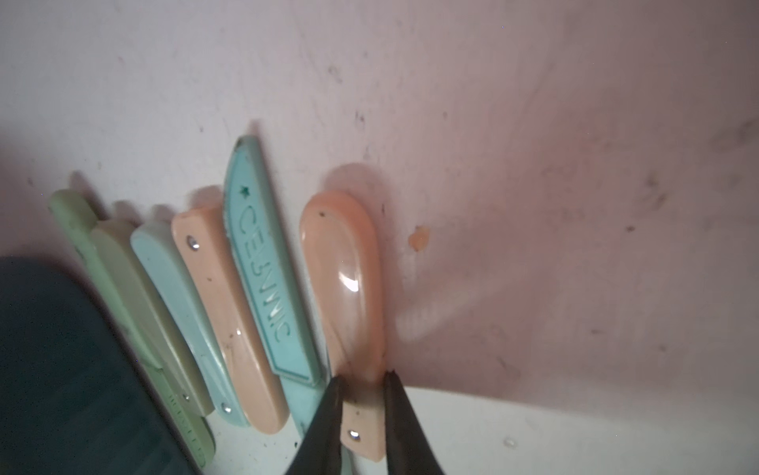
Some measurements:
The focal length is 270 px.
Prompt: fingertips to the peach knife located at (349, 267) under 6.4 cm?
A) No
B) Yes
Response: B) Yes

